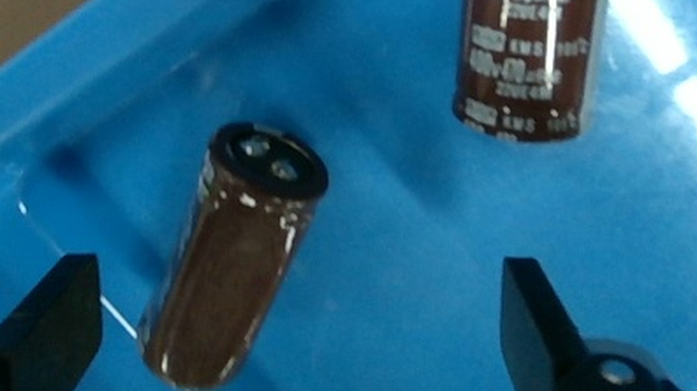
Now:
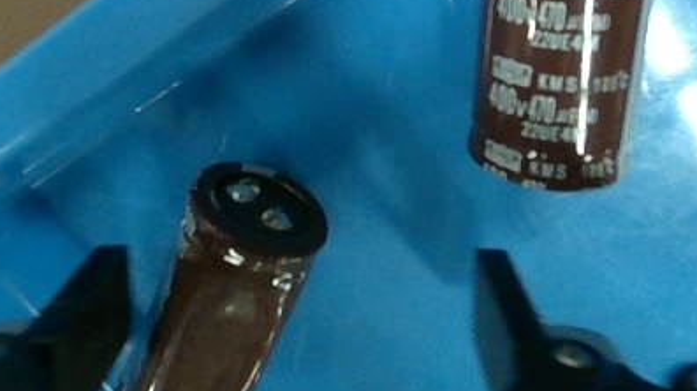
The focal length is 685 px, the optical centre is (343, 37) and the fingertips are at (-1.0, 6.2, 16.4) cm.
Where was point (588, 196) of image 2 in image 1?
[555, 149]
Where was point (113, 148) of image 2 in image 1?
[139, 109]
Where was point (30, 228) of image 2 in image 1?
[64, 181]
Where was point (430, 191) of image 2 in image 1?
[421, 142]
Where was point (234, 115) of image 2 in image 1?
[248, 78]
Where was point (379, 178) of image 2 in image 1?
[376, 133]
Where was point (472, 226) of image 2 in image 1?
[457, 173]
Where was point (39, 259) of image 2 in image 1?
[71, 210]
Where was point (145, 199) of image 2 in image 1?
[168, 153]
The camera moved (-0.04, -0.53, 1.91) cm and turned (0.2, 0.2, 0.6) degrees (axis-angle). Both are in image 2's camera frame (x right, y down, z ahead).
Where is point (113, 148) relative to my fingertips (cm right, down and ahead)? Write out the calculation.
In image 1: (139, 109)
Lens distortion: small
Without the rotation = (139, 109) rotated by (-0.2, -0.2, -0.6) degrees = (137, 114)
Shift in y = 114 - 148 = -34 px
Pixels from centre = 114 - 37 = 77 px
Depth = (focal length × move down - pixels from centre × move ahead) / shift = (685 × (-0.53) - 77 × 1.91) / (-34) = (-363.05 - 147.07) / (-34) = -510.12 / (-34) = 15.0 cm
Right of the camera = (x - centre x) × depth / focal length = (113 - 343) × 15.0 / 685 = -5.0 cm
Down from the camera = (y - centre y) × depth / focal length = (148 - 37) × 15.0 / 685 = 2.4 cm
Offset = (right, down, depth) - fingertips = (-5.0, 2.4, 15.0) - (-1.0, 6.2, 16.4) = (-4.0, -3.8, -1.4) cm
Between the fingers? no
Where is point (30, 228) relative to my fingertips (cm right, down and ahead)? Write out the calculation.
In image 1: (64, 181)
Lens distortion: small
Without the rotation = (64, 181) rotated by (-0.2, -0.2, -0.6) degrees = (63, 187)
Shift in y = 187 - 228 = -41 px
Pixels from centre = 187 - 37 = 150 px
Depth = (focal length × move down - pixels from centre × move ahead) / shift = (685 × (-0.53) - 150 × 1.91) / (-41) = (-363.05 - 286.5) / (-41) = -649.55 / (-41) = 15.8 cm
Right of the camera = (x - centre x) × depth / focal length = (30 - 343) × 15.8 / 685 = -7.2 cm
Down from the camera = (y - centre y) × depth / focal length = (228 - 37) × 15.8 / 685 = 4.4 cm
Offset = (right, down, depth) - fingertips = (-7.2, 4.4, 15.8) - (-1.0, 6.2, 16.4) = (-6.2, -1.8, -0.6) cm
Between the fingers? no
